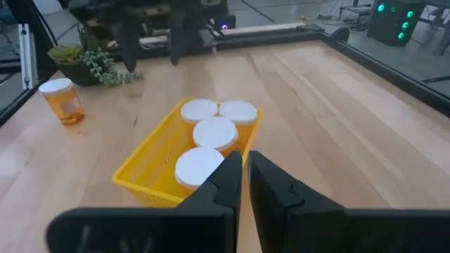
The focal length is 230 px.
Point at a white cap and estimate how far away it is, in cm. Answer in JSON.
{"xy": [200, 160], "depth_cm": 20.6}
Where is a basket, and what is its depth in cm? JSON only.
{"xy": [144, 175], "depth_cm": 24.3}
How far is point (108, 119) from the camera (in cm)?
38.5
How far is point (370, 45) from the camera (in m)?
3.09
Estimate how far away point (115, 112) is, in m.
0.40
